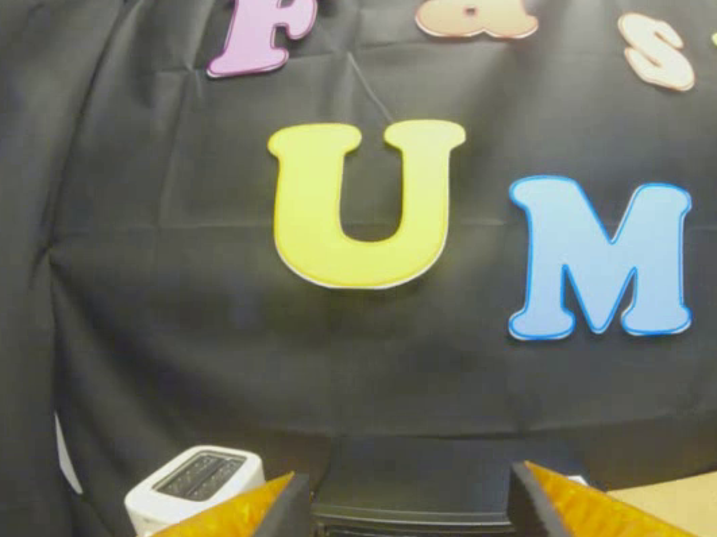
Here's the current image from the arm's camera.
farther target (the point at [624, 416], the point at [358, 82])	The point at [358, 82].
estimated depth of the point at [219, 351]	761 mm.
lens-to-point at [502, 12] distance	745 mm.
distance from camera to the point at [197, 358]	764 mm.
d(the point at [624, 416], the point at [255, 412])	688 mm.
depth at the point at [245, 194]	785 mm.
